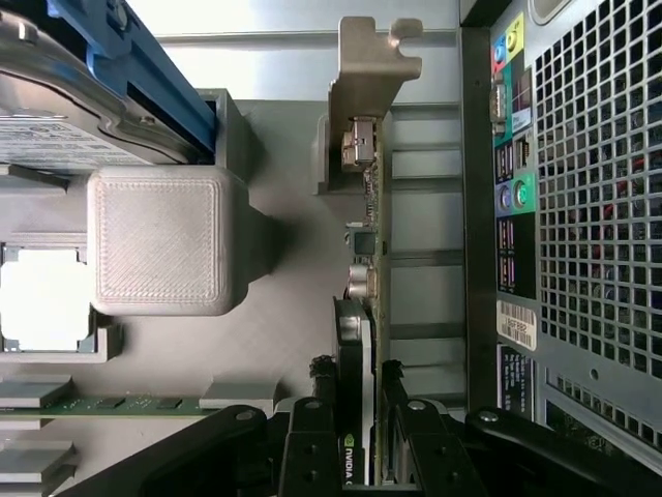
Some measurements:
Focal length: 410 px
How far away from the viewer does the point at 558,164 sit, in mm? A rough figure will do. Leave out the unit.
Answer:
150
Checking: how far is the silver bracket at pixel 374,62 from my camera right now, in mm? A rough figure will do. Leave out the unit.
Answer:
95
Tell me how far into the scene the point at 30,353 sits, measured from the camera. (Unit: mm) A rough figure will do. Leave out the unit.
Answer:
199
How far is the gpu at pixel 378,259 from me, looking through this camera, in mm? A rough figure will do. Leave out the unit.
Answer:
144
